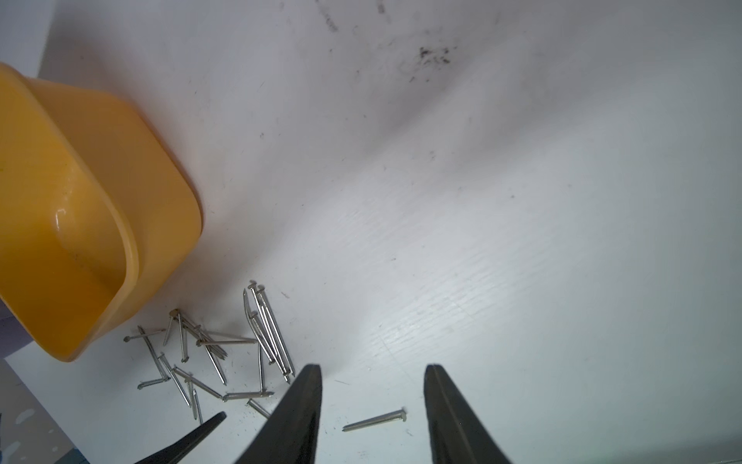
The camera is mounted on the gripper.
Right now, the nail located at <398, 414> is 16 centimeters from the gripper tips.
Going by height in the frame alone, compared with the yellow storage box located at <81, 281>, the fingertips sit lower.
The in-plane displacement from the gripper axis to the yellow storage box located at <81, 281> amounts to 34 centimeters left and 10 centimeters down.
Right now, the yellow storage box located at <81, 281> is 40 centimeters from the gripper tips.
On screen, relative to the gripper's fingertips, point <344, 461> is lower.
